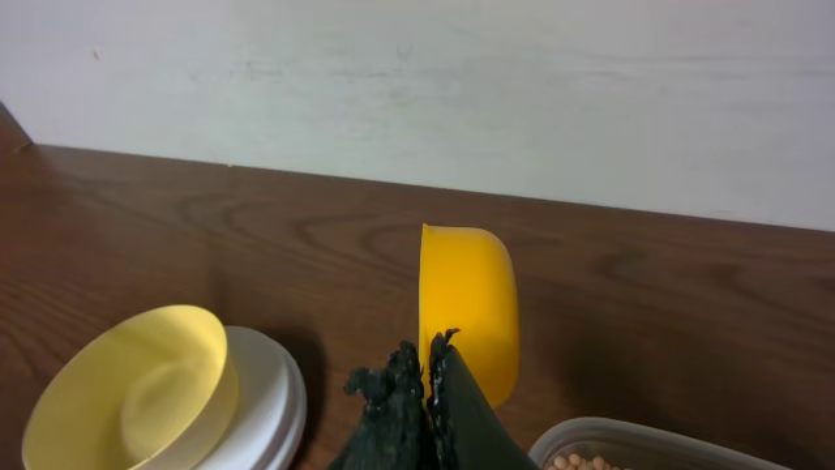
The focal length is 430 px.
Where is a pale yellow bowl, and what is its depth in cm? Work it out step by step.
Pixel: (135, 409)
Edge pixels: (48, 387), (236, 387)
Size in the image = 236 − 48 = 188 px
True size ≈ 11.7 cm
Depth = focal length × true size / size in the image = 430 × 11.7 / 188 = 26.8 cm
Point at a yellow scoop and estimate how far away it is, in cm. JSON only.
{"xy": [474, 299], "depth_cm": 11.9}
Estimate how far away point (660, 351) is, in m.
0.32
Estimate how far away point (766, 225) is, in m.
0.40
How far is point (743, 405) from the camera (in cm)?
27.9
